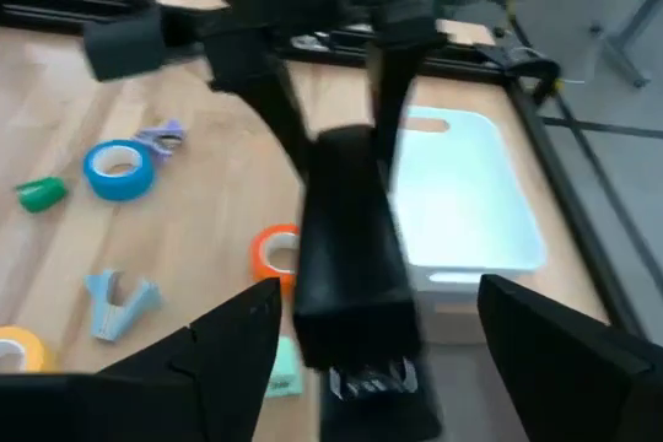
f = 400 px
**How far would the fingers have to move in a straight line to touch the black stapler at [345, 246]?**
The fingertips are 0.015 meters from the black stapler at [345, 246].

